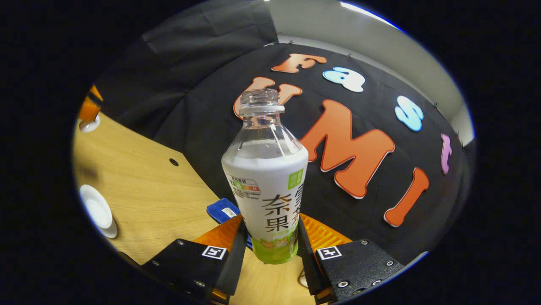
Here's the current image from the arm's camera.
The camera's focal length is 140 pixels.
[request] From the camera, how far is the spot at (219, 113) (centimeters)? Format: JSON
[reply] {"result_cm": 56.1}
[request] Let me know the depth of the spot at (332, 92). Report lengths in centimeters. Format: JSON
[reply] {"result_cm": 49.7}
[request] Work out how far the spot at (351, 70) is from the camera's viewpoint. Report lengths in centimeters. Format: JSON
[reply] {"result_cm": 53.5}
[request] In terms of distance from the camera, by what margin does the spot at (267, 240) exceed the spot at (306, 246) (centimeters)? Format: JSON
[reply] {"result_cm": 2.3}
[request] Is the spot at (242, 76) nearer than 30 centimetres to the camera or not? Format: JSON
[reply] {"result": false}
